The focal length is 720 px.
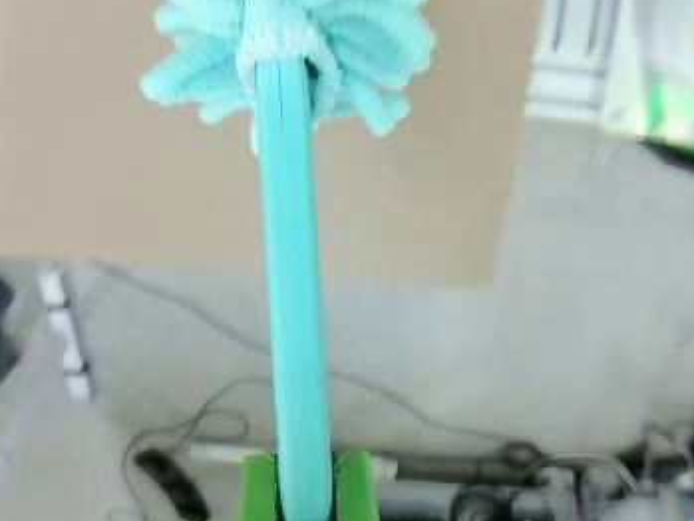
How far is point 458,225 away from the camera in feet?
1.681

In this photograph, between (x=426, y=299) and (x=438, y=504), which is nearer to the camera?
(x=426, y=299)

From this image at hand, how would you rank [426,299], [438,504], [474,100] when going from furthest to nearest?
[438,504] > [426,299] > [474,100]

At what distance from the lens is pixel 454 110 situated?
46.2 cm

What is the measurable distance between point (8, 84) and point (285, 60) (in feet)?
1.351

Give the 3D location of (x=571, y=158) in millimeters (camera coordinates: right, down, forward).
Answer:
(442, -201, 1368)

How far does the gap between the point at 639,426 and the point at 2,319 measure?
5.653 ft

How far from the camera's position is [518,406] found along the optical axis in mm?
1756

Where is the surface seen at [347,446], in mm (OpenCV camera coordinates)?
(5, 498, 1900)

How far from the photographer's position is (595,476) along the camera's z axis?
72.23 inches

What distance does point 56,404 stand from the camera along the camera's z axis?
196.6 centimetres

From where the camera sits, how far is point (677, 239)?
144.2cm

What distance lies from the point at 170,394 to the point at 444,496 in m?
0.782

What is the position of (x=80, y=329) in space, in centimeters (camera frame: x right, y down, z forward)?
(-69.1, 17.7, 178.9)

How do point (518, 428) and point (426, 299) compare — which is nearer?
point (426, 299)

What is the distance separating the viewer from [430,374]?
5.661ft

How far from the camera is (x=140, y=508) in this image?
7.280 feet

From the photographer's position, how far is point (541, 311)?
5.195 feet

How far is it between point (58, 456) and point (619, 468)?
1.687 metres

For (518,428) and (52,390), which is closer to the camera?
(518,428)

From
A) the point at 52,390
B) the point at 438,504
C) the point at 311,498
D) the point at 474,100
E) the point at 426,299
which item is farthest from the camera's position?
the point at 52,390

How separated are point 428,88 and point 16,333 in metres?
1.696

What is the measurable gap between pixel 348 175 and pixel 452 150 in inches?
2.87
